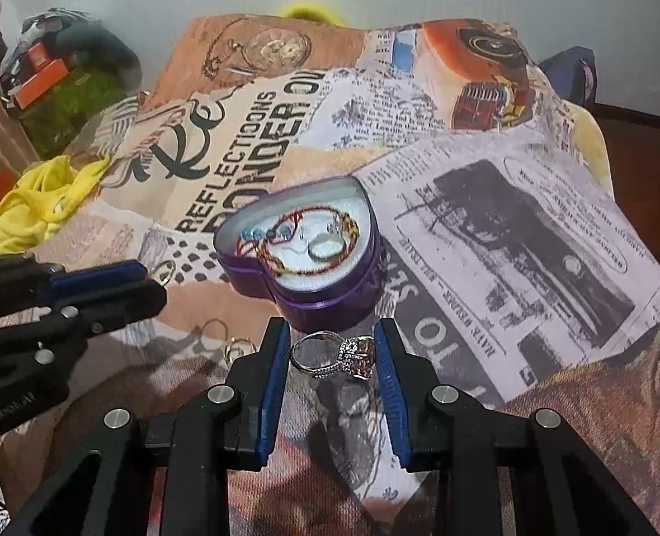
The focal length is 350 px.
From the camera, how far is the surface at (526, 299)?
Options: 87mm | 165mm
165mm
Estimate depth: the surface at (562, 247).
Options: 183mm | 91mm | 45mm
183mm
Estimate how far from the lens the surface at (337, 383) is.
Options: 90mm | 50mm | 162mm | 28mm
162mm
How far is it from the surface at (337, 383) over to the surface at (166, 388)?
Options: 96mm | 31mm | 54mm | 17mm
96mm
